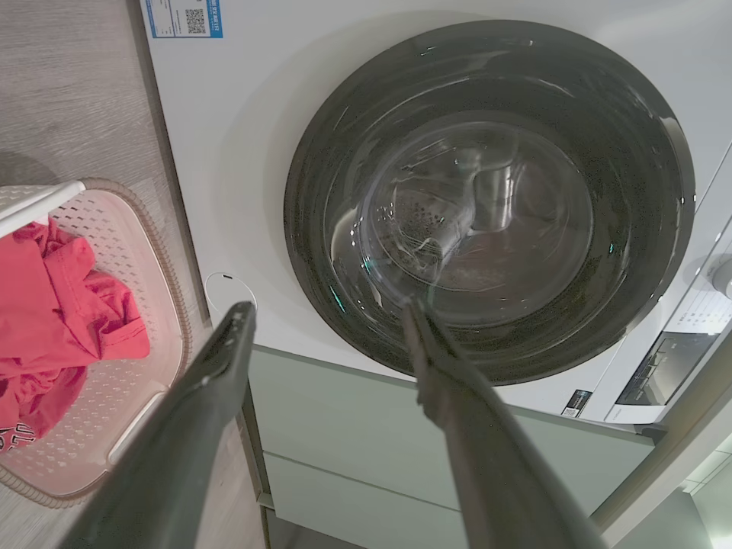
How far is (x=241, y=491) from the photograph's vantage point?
1.136 metres

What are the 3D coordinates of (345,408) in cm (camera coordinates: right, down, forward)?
(-4.4, 28.9, 81.2)

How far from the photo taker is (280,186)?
539 millimetres

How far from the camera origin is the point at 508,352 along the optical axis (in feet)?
1.845

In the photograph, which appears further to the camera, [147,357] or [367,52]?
[147,357]

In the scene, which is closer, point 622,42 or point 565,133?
point 622,42

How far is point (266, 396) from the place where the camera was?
0.873m

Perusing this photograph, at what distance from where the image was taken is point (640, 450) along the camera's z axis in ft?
2.181

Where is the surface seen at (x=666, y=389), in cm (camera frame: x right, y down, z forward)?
(43.9, 16.8, 56.7)

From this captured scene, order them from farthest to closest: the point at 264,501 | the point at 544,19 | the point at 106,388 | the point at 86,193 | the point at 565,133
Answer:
the point at 264,501
the point at 106,388
the point at 565,133
the point at 544,19
the point at 86,193

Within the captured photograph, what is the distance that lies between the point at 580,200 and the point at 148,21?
23.75 inches

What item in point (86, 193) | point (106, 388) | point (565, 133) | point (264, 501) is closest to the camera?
point (86, 193)

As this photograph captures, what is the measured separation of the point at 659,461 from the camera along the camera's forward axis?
66.4cm

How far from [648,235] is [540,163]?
0.460 feet

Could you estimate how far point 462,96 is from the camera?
414 mm

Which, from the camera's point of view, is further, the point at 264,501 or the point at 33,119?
the point at 264,501

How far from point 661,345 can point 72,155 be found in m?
0.812

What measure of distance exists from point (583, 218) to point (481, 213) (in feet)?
0.393

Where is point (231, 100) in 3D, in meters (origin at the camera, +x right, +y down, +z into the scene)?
(-0.184, -0.239, 0.492)

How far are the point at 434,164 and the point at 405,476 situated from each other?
0.758m

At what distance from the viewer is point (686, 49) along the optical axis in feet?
1.147

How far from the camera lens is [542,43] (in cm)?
35.2

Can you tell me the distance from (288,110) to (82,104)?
0.262 m
